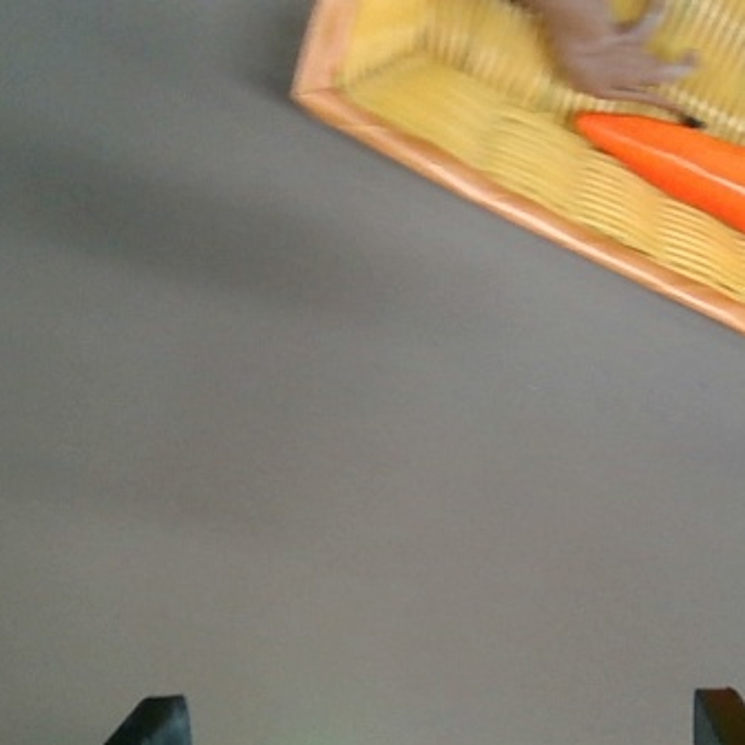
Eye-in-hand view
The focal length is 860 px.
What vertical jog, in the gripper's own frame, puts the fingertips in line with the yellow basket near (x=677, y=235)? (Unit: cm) up: 10.4 centimetres
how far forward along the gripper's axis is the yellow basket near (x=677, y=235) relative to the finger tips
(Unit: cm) around 23.5 centimetres
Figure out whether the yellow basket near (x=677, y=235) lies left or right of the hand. right
